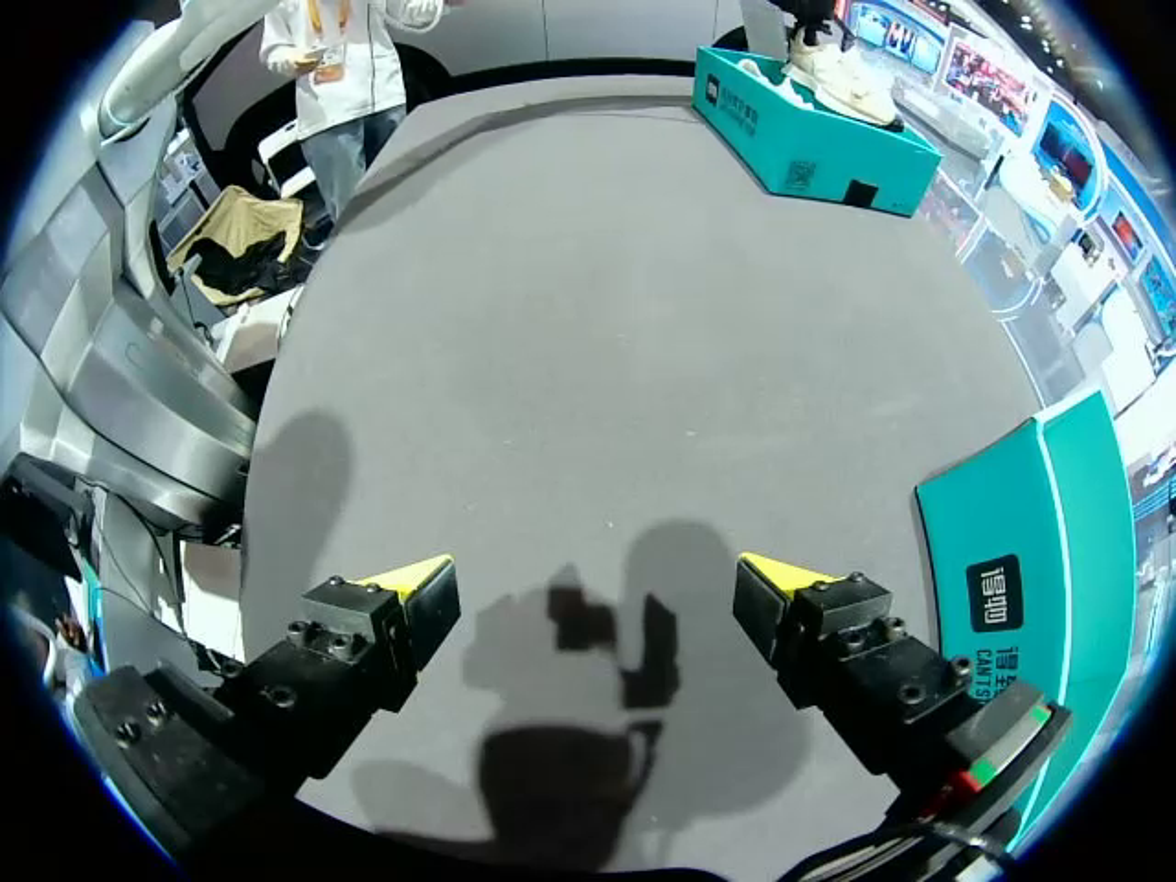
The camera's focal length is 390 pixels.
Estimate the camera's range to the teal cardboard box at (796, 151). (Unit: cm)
34.8 centimetres

